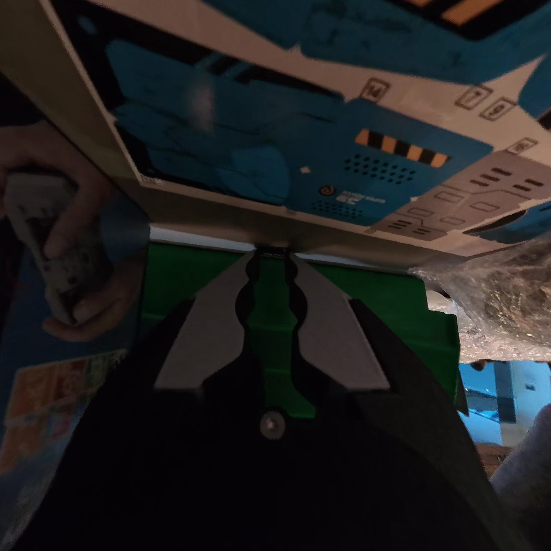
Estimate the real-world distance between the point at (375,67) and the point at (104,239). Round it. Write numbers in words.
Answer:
nine centimetres
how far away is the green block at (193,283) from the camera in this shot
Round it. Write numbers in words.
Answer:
fifteen centimetres
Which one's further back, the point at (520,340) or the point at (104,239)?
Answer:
the point at (520,340)
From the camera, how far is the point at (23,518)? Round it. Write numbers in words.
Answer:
six centimetres
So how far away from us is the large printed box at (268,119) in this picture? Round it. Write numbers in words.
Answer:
five centimetres
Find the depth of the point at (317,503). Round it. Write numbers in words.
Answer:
four centimetres
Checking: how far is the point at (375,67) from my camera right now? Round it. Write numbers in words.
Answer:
four centimetres
